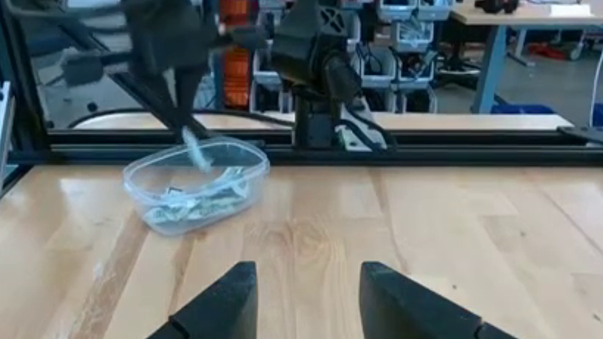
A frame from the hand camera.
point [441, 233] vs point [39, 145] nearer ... point [441, 233]
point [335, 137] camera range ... 59.9 cm
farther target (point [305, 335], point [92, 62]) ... point [92, 62]
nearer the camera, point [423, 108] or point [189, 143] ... point [189, 143]
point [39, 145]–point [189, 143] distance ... 21.6 cm
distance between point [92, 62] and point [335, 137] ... 30.4 cm
